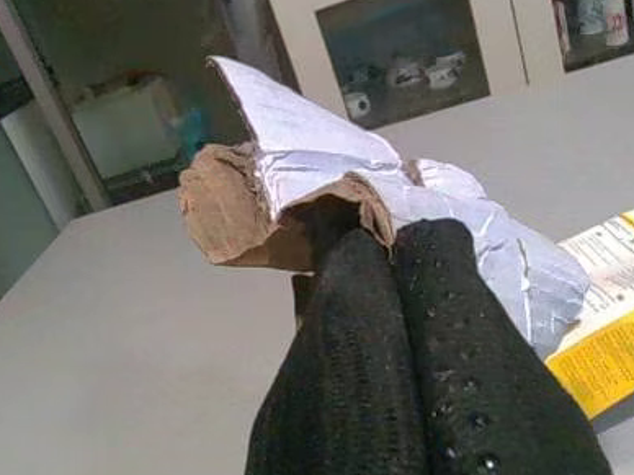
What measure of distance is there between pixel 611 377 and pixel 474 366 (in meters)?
0.22

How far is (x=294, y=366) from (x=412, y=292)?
0.02 m

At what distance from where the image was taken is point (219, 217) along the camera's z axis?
13.6cm

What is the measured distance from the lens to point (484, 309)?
0.240ft

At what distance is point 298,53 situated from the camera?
105.6cm

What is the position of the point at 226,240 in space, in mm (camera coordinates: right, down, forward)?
(-18, 0, 136)

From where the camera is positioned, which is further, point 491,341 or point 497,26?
point 497,26

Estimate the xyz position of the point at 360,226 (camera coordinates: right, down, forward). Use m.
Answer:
(0.007, -0.002, 0.105)

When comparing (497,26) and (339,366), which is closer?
(339,366)

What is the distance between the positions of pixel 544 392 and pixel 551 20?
3.573 ft

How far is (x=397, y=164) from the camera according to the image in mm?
161

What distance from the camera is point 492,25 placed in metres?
1.04

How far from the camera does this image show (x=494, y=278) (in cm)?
12.8

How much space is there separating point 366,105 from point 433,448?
1.09 m

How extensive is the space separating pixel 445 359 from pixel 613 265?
0.824 feet

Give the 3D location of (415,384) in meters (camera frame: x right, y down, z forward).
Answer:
(0.010, 0.014, 0.066)

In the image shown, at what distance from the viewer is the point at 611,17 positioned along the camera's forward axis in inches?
42.22

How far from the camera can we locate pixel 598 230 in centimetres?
32.2

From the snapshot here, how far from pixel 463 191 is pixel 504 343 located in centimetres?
8.5

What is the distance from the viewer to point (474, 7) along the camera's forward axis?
102.8cm
